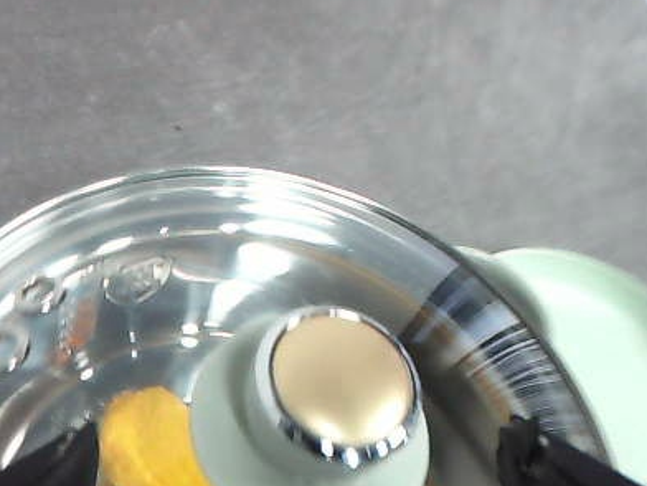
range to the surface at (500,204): 22.5 inches
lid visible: 1
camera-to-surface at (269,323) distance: 8.1 inches
